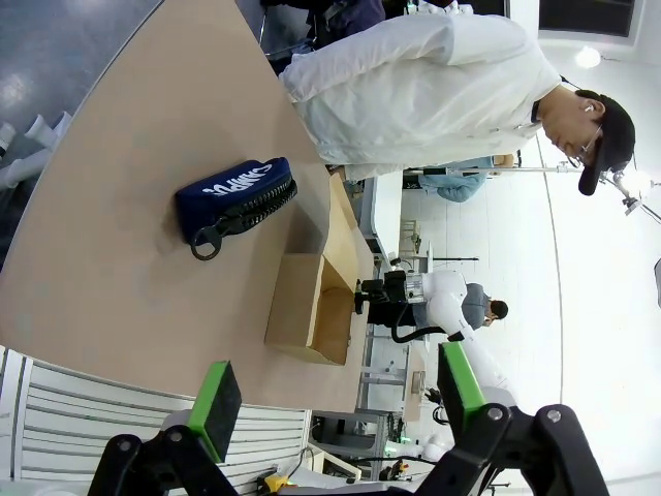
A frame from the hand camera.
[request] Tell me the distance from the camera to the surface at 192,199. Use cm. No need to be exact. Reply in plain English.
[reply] Looks like 44 centimeters.
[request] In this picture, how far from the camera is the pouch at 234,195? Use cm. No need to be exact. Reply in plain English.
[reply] The pouch at 234,195 sits about 44 centimeters away.
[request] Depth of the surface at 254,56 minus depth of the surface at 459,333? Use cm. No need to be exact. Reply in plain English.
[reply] Depth difference is -38 centimeters.
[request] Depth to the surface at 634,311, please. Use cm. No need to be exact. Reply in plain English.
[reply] About 346 centimeters from the camera.
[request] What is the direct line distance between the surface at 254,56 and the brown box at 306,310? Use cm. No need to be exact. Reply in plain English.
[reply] They're about 48 centimeters apart.
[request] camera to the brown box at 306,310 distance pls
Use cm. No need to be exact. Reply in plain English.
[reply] About 67 centimeters.
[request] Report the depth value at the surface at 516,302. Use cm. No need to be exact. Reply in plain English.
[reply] 412 centimeters or so.
